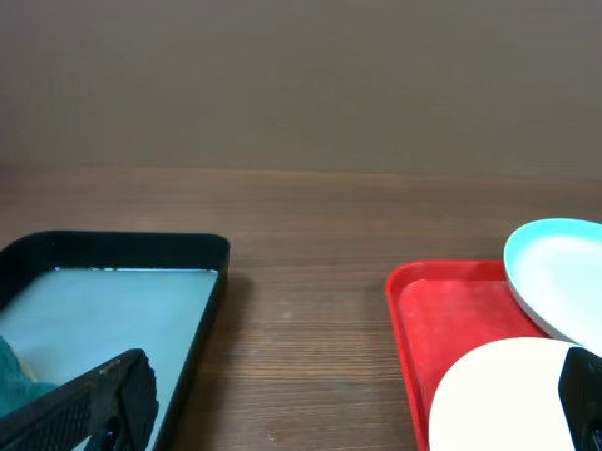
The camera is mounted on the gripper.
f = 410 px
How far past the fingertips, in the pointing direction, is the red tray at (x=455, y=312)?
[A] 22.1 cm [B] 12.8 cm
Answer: A
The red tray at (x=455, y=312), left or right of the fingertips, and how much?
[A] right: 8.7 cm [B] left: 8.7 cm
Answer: A
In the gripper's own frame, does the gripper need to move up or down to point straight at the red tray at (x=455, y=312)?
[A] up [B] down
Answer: B
